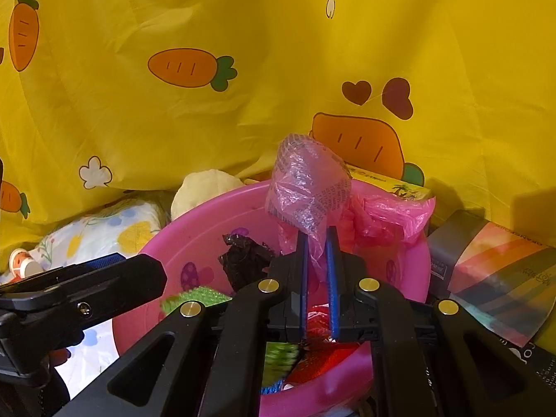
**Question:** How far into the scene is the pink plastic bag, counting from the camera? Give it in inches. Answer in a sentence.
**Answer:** Looking through the camera, the pink plastic bag is about 4.6 in away.

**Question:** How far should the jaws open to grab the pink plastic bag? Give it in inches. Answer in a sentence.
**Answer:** To fit around the pink plastic bag, the fingers should spread 1.6 in.

